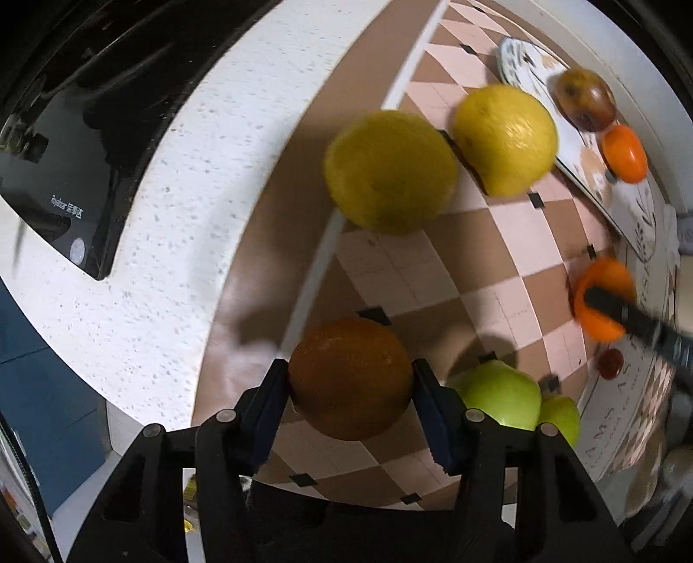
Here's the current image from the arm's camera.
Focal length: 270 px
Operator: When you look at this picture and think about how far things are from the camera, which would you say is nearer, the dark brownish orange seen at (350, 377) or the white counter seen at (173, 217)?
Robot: The dark brownish orange
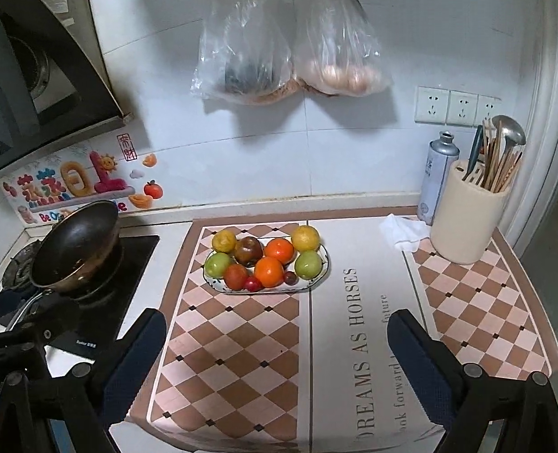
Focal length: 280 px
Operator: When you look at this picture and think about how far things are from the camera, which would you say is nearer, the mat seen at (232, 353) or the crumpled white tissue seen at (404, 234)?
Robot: The mat
